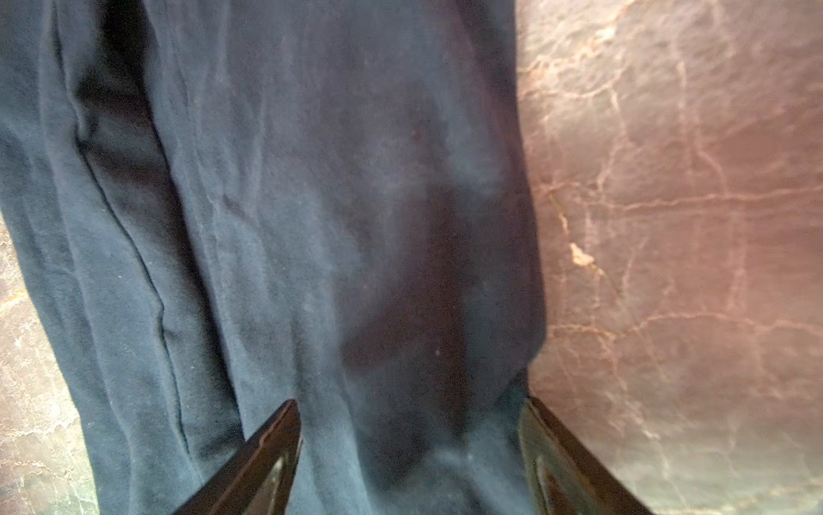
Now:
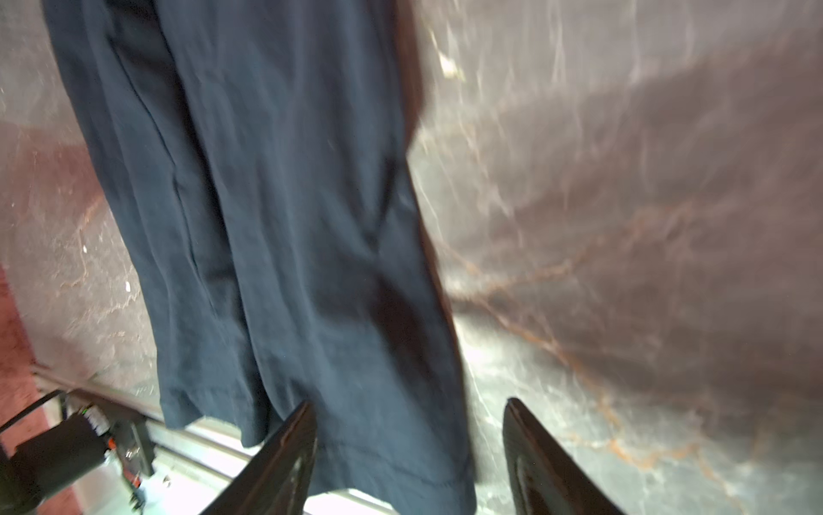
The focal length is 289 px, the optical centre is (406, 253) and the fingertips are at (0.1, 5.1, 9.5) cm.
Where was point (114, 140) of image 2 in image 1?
[63, 249]
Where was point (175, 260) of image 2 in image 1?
[147, 415]
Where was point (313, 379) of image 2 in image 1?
out of view
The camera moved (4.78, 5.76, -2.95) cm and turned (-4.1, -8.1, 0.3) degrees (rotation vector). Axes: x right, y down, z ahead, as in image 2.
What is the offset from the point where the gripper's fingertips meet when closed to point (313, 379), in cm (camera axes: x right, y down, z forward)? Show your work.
Match in image 1: out of view, so can't triangulate
Estimated depth: about 16.3 cm
Right of the camera: about -5.3 cm
Down from the camera: about 6.6 cm
Offset = (right, down, depth) - fingertips = (-5.3, 6.6, 16.3) - (0.1, 5.1, 9.5) = (-5.4, 1.5, 6.8) cm
Between the fingers? no
